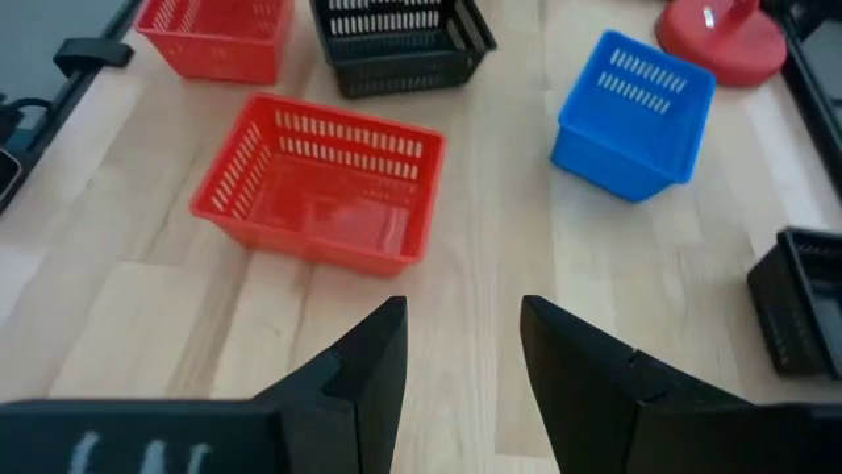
Would a person carrying the blue basket near (633, 117) over to the black basket near (796, 275) have to move it toward the right or the left side of the photo? Answer in JSON.
=> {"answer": "right"}
To reach the red basket near (317, 191), which way would the blue basket near (633, 117) need to slide across the image, right or left? Answer in JSON.
=> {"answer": "left"}
Does the black basket near (796, 275) lie closer to the camera than the blue basket near (633, 117), or farther from it? Answer in JSON.
=> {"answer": "closer"}
Tell me if the blue basket near (633, 117) is up or down from the black basket near (796, 275) in this photo. Answer in JSON.
=> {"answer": "up"}
Quick one: in the image, is the red basket near (317, 191) down or up from the black basket near (796, 275)? Answer in JSON.
=> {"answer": "up"}
